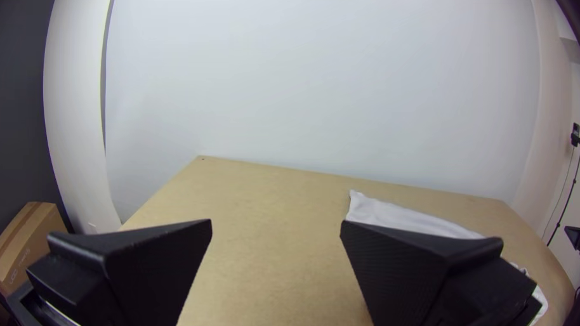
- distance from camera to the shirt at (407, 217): 42.3 centimetres
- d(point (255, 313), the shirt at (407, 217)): 37.6 centimetres
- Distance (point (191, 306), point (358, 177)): 53.1 centimetres
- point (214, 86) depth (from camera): 52.5 centimetres
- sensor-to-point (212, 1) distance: 44.6 centimetres
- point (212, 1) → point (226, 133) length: 38.2 centimetres
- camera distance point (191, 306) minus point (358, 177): -42.1 centimetres
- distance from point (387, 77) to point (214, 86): 46.0 centimetres
